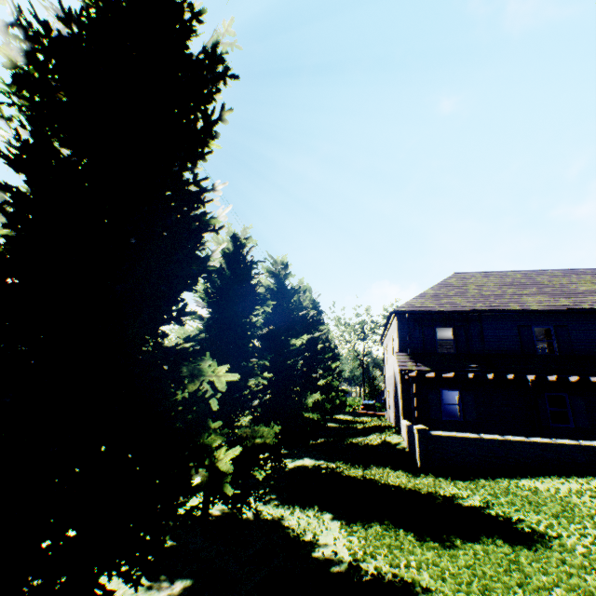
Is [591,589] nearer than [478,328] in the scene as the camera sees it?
Yes

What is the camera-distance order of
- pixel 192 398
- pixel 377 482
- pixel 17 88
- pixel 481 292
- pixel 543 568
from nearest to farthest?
pixel 192 398 < pixel 17 88 < pixel 543 568 < pixel 377 482 < pixel 481 292

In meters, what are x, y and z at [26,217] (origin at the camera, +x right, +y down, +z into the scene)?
(-3.55, -1.05, 3.90)

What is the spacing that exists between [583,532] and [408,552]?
3.62 meters

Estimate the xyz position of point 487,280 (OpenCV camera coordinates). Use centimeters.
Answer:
(1335, -121, 2100)

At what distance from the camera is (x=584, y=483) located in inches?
364

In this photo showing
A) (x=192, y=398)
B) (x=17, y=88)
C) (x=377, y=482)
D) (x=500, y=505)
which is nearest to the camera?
(x=192, y=398)

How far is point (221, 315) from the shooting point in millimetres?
9430

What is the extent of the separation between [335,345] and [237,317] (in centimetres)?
3978

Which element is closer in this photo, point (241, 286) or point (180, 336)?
point (180, 336)

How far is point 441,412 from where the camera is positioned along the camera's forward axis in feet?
52.7

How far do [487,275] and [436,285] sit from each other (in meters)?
4.42

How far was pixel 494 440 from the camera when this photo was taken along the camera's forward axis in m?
11.0

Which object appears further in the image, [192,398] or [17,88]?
[17,88]

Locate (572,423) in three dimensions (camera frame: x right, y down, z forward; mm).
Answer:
(13625, 6223, 14805)

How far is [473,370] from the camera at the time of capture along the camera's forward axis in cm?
1528

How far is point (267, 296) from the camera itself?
50.7 feet

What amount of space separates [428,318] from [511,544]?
12743 mm

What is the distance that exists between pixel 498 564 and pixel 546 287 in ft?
63.0

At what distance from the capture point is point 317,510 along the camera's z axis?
29.7 ft

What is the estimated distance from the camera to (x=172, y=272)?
180 inches

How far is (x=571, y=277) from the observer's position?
790 inches

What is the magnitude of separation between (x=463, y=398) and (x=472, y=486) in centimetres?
743
